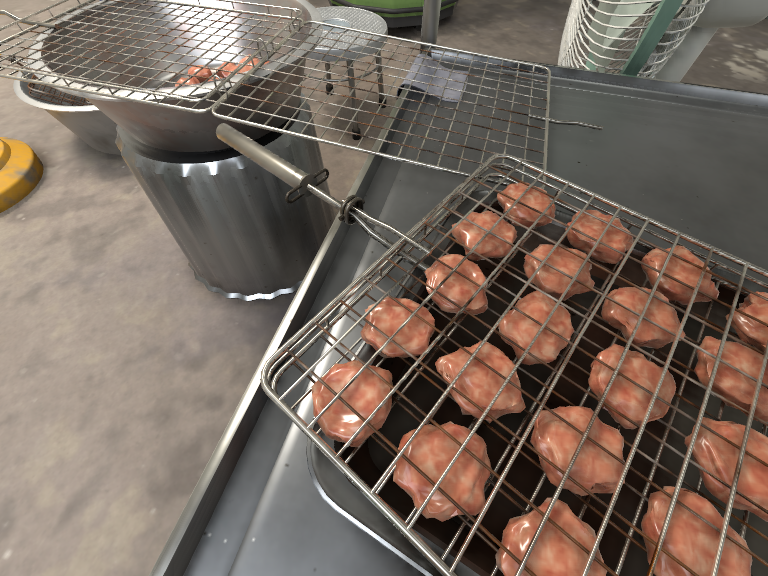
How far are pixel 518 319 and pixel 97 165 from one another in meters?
1.21

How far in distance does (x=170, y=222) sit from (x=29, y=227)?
0.55 m

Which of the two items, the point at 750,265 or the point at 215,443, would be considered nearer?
the point at 750,265

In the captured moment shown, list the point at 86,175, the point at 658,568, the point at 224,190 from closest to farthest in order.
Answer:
the point at 658,568 → the point at 224,190 → the point at 86,175

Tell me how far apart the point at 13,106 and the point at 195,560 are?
5.373 ft

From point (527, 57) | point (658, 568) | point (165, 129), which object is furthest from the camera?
point (527, 57)

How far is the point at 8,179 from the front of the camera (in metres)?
0.84

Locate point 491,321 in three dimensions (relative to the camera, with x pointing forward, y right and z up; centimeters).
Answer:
(24.0, 7.6, -2.4)

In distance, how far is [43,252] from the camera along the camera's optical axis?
2.535 feet

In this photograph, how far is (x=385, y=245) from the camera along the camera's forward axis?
0.24 m

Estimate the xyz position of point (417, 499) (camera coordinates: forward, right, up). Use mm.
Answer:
(145, 14, -90)

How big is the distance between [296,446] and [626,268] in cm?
25.9

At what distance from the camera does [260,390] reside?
20.4cm

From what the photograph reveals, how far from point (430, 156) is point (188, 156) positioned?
351mm

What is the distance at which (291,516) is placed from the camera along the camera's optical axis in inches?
6.99

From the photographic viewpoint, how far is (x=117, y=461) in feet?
1.77

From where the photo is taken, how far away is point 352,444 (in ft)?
0.52

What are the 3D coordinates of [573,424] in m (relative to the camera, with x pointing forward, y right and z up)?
(0.161, 0.090, -0.065)

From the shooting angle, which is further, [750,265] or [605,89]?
[605,89]

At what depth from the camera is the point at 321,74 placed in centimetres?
125.1

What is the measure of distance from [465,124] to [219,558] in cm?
42.1

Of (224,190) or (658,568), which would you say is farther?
(224,190)

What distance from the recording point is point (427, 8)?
43.1cm
